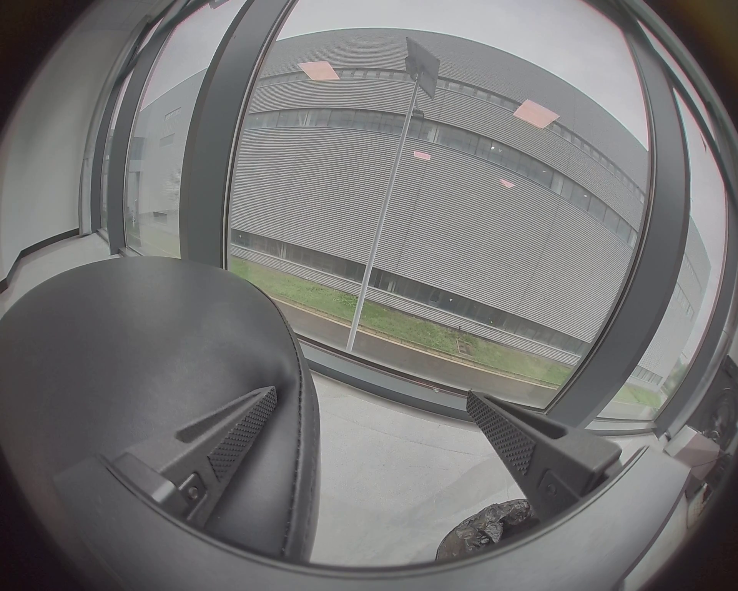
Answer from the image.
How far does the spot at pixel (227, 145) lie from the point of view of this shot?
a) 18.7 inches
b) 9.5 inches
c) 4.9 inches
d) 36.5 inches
a
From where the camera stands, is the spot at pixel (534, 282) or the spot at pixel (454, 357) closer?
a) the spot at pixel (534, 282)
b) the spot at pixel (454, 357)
a
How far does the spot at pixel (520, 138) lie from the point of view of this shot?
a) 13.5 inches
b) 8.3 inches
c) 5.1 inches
a
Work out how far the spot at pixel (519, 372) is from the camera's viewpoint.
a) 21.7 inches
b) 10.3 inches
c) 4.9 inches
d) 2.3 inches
a
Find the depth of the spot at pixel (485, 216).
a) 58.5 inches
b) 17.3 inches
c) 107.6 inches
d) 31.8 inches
b
